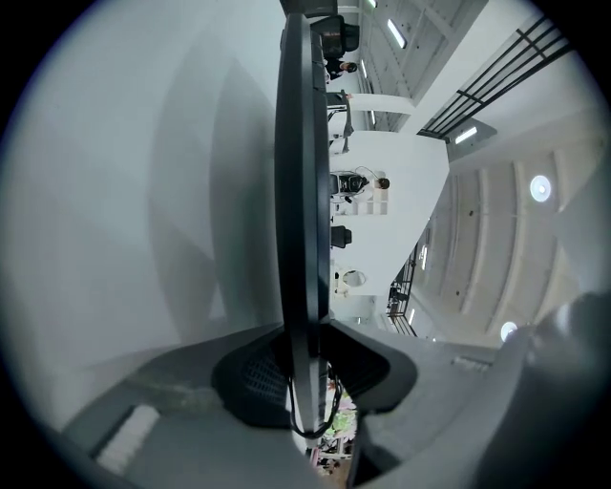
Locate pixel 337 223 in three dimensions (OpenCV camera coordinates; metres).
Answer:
(0.603, -0.550, 3.049)

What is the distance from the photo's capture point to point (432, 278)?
16.926 feet

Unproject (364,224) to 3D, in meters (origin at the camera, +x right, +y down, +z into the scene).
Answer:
(1.177, -0.508, 2.970)

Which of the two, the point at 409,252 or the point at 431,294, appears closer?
the point at 409,252

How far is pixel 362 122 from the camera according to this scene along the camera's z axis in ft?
12.13

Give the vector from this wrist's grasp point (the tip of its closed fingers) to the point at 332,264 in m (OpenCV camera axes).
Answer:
(0.499, 0.291, 3.005)

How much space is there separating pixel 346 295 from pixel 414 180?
3.02 metres

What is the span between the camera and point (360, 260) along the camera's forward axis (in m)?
3.20

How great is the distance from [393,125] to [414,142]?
0.72 m

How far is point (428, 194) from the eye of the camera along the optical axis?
2.55 m

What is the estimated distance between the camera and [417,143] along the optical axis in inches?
90.42

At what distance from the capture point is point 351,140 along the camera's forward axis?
2.54 m

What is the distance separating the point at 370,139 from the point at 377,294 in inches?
141.46

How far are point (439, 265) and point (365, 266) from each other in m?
4.49

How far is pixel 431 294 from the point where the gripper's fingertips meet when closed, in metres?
7.70

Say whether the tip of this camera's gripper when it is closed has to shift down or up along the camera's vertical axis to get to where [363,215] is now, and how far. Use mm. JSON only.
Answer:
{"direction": "up", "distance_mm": 757}

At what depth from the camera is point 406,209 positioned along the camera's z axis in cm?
273.6

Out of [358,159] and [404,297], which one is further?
[404,297]

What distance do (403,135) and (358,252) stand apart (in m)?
2.85

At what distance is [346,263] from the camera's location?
326.7 centimetres

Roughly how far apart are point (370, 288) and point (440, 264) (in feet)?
13.84

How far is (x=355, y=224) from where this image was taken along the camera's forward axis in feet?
9.85

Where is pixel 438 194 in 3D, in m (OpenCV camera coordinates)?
(2.926, -1.230, 2.500)
